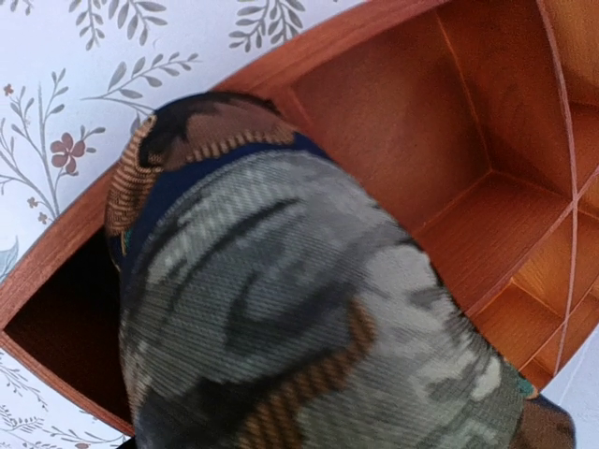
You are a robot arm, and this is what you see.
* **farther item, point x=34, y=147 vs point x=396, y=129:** point x=396, y=129
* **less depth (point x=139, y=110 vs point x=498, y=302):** point x=139, y=110
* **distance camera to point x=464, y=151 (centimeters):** 12
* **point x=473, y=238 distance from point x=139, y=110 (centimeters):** 12
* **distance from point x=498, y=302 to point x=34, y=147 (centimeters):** 23
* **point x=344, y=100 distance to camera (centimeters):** 10
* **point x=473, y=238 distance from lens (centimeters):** 11
